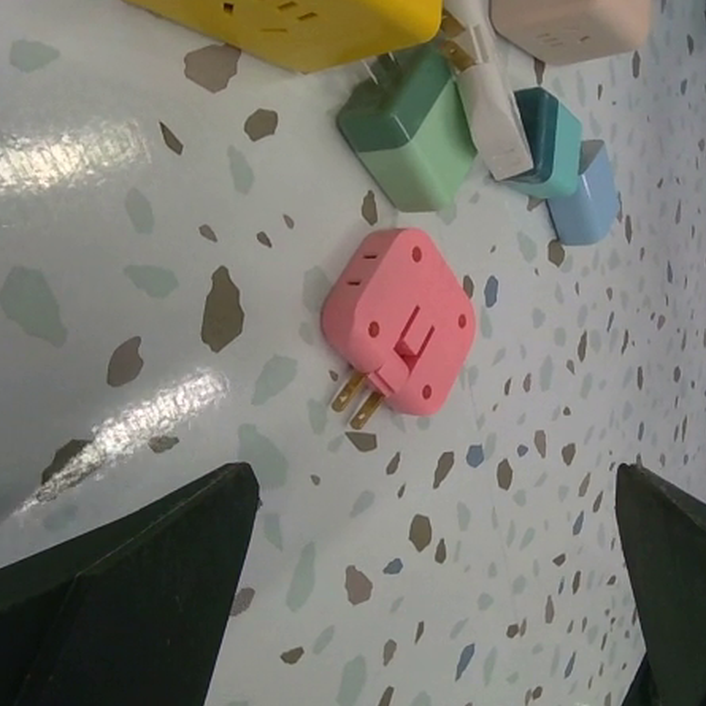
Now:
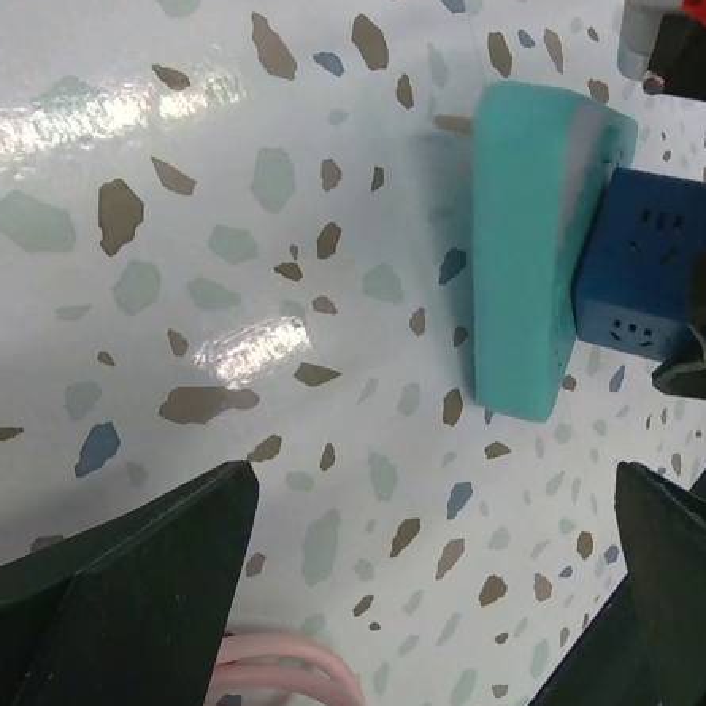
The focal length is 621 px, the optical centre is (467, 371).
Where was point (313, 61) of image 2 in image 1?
[383, 573]
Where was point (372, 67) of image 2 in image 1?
[420, 550]
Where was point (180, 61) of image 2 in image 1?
[298, 639]
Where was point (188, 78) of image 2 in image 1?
[302, 648]
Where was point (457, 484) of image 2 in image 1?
out of view
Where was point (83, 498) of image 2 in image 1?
out of view
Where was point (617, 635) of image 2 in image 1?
out of view
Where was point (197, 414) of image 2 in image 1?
out of view
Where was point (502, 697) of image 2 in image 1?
out of view
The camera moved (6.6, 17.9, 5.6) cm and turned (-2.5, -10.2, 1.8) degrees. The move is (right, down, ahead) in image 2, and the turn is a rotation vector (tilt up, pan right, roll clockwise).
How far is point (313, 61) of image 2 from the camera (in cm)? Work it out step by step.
Same point in image 1: (383, 573)
Lens distortion: small
Without the rotation = (383, 573) rotated by (2.5, 10.2, -1.8) degrees = (500, 543)
Shift in y = 543 − 61 = 482 px
Pixels from centre = 543 − 371 = 172 px
Depth = (focal length × move down − pixels from centre × move ahead) ÷ shift = (621 × 17.9 − 172 × 5.6) ÷ 482 = (11115.9 − 963.2) ÷ 482 = 10152.7 ÷ 482 = 21.1 cm
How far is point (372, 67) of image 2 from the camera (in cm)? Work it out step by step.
Same point in image 1: (420, 550)
Lens distortion: small
Without the rotation = (420, 550) rotated by (2.5, 10.2, -1.8) degrees = (536, 521)
Shift in y = 521 − 67 = 454 px
Pixels from centre = 521 − 371 = 150 px
Depth = (focal length × move down − pixels from centre × move ahead) ÷ shift = (621 × 17.9 − 150 × 5.6) ÷ 454 = (11115.9 − 840) ÷ 454 = 10275.9 ÷ 454 = 22.6 cm
